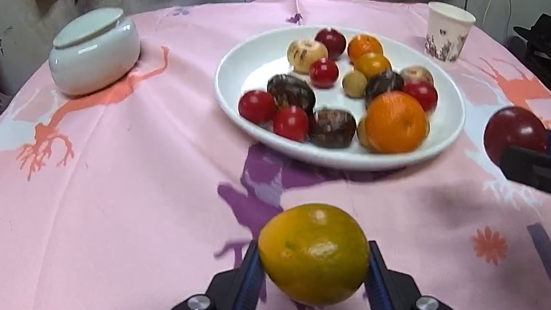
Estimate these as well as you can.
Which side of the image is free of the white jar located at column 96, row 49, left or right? Right
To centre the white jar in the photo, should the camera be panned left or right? Left
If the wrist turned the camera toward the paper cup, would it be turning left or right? Right
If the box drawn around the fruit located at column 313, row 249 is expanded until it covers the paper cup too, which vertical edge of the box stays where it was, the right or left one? Left
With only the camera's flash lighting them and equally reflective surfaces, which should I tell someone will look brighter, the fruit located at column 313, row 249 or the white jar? The fruit
